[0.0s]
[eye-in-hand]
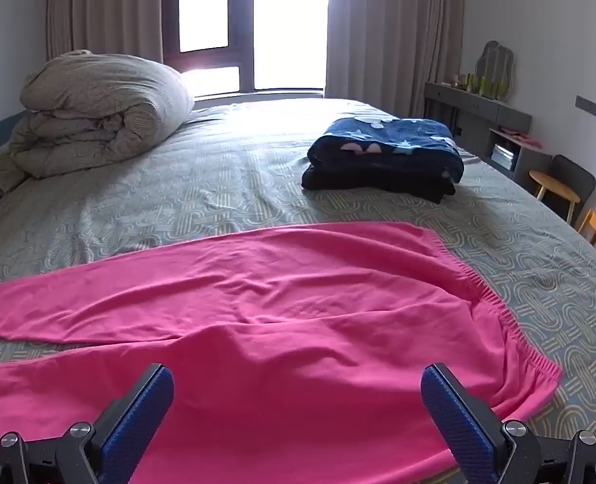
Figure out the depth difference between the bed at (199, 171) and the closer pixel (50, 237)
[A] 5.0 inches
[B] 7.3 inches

B

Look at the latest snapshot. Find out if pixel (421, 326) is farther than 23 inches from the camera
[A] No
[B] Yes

A

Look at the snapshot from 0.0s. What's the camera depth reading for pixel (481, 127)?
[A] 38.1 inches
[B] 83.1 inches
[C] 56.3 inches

B

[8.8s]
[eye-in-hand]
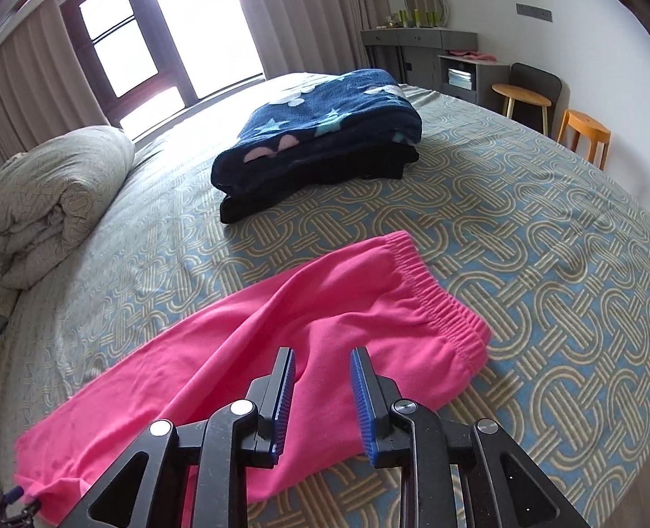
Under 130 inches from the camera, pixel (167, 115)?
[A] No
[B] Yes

B

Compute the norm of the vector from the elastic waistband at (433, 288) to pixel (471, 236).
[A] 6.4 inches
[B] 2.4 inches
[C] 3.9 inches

C

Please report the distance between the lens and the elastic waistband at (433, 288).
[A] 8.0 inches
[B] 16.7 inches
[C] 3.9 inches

A

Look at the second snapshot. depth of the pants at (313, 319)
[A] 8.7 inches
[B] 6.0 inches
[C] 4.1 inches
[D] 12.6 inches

A

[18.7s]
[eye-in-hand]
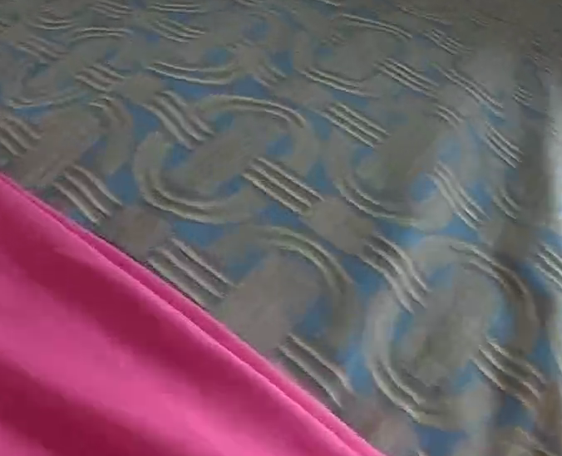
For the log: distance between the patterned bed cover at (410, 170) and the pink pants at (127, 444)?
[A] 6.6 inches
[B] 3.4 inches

A

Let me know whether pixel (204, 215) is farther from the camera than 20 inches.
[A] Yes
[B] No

B

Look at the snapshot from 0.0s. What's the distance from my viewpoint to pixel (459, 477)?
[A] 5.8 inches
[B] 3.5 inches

A

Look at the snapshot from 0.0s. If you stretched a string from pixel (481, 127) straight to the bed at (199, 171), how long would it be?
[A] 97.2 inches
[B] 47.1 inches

A

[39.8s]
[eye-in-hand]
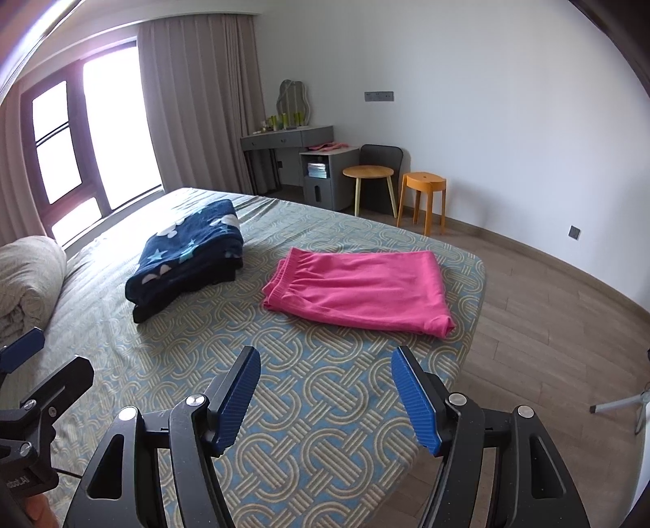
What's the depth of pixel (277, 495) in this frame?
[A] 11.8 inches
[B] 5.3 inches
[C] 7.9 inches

C

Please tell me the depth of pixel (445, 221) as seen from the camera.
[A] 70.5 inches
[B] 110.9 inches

A

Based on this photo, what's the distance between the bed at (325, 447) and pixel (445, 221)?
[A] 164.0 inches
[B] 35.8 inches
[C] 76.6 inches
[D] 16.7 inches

C

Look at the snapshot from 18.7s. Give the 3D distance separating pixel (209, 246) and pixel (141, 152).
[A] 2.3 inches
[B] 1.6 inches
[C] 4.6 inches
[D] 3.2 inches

A

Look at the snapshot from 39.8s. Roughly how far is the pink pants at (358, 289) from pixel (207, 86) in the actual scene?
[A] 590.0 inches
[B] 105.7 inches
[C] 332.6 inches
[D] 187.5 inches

B

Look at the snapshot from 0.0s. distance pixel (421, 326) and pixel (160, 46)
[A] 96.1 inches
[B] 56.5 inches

A

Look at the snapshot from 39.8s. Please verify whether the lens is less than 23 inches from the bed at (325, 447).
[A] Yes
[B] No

A

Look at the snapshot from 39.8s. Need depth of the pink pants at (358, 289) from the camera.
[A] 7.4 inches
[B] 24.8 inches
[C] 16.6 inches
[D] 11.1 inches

C

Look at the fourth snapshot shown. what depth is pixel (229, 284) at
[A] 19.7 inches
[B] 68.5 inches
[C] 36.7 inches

A

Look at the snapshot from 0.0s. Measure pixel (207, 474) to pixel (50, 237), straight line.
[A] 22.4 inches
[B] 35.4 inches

A

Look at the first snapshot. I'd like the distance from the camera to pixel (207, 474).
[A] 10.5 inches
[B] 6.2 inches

B

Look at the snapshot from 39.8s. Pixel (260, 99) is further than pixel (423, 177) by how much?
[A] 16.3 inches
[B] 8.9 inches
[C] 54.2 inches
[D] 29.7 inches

D

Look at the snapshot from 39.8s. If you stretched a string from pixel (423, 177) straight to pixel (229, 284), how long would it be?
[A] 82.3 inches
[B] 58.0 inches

B

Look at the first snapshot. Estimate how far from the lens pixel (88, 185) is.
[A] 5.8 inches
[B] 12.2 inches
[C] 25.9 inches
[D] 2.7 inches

C

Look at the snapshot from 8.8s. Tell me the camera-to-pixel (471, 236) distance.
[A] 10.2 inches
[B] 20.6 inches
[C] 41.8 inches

A

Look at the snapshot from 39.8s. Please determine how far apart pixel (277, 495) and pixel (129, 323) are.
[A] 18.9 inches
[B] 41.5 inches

A

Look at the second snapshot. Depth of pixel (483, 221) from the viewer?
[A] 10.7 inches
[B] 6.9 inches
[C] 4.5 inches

A

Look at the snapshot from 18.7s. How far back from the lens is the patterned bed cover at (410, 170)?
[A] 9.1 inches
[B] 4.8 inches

A

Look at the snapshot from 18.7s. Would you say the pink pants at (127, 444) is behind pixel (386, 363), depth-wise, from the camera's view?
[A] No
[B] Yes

A

